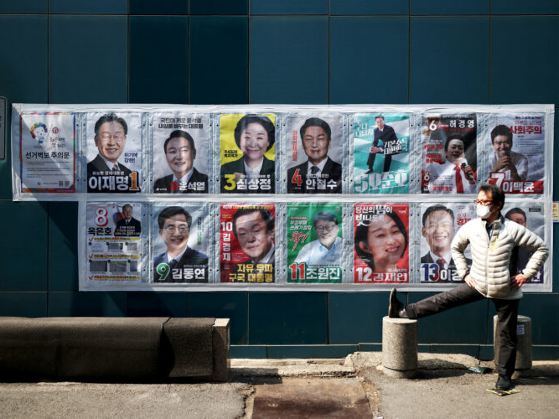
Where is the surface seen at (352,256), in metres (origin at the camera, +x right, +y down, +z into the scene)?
(1.06, 0.68, 6.21)

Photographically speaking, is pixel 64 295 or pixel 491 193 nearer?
pixel 491 193

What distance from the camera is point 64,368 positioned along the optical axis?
17.3ft

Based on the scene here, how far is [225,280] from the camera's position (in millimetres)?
6237

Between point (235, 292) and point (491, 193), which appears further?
point (235, 292)

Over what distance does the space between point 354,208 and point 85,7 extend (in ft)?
15.9

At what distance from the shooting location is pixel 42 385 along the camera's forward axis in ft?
17.2

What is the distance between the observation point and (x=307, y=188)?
20.3 feet

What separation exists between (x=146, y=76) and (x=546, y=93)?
5801 millimetres

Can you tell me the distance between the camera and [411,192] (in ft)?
20.3

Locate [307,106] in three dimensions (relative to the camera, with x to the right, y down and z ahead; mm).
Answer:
(400, -1481, 6198)

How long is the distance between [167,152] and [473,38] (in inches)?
186

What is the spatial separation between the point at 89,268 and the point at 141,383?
1923 mm

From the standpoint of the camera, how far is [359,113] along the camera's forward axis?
244 inches

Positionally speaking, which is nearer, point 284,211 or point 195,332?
point 195,332

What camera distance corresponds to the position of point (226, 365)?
5314mm

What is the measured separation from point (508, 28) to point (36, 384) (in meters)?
7.91

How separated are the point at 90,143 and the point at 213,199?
195cm

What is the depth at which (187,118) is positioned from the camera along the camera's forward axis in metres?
6.23

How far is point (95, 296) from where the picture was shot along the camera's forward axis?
6269 mm

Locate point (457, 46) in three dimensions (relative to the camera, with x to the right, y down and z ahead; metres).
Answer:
(2.57, -2.36, 6.18)
